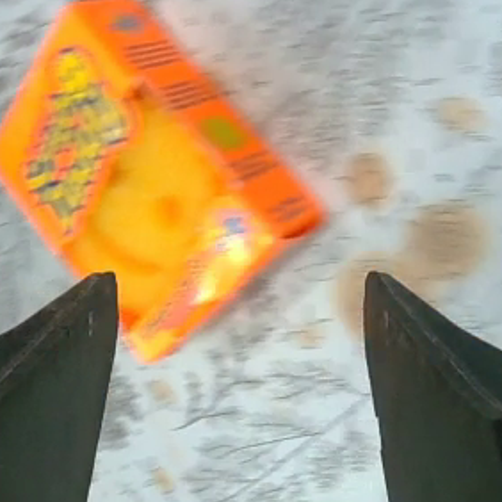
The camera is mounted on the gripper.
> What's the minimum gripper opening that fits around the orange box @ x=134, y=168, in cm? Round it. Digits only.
14
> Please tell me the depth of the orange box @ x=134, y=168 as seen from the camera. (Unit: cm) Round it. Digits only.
30
